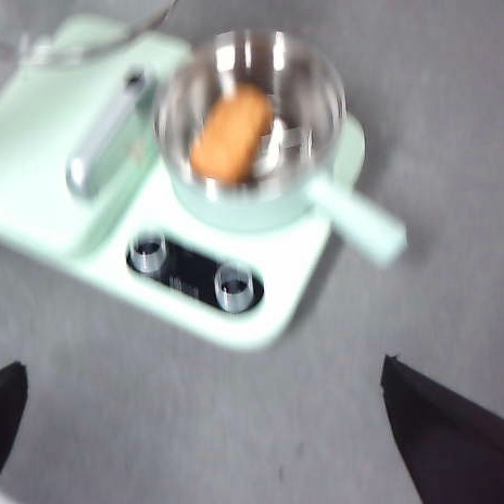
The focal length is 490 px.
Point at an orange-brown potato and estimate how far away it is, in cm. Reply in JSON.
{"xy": [223, 152], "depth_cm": 38.8}
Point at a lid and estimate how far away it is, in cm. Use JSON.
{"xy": [11, 29], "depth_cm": 65.9}
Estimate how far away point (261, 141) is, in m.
0.401
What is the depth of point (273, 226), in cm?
43.2
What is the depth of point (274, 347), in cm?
46.1
